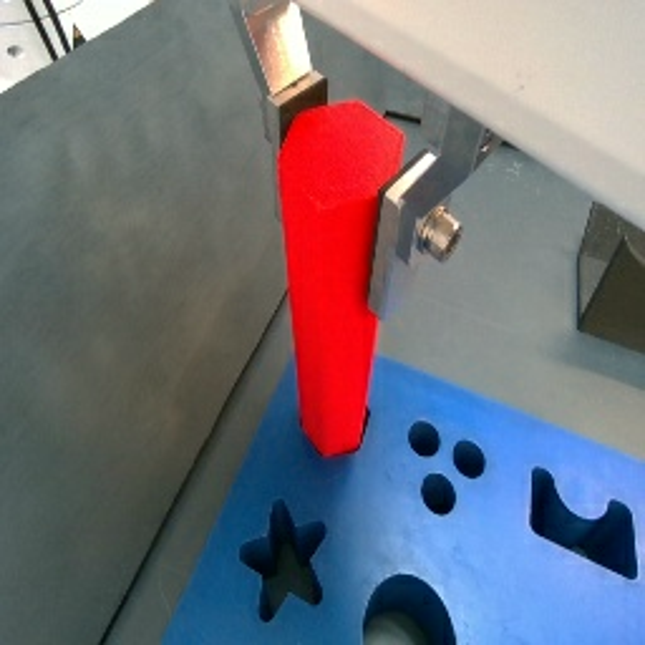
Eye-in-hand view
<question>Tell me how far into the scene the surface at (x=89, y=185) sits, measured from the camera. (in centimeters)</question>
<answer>I'd say 26.2 centimeters.</answer>
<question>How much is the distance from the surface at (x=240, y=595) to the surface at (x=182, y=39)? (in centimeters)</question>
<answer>About 32.4 centimeters apart.</answer>
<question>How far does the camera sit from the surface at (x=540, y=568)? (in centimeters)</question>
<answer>Roughly 19.7 centimeters.</answer>
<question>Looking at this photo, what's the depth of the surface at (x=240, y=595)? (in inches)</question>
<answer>7.7 inches, roughly.</answer>
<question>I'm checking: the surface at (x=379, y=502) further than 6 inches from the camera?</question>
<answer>Yes.</answer>
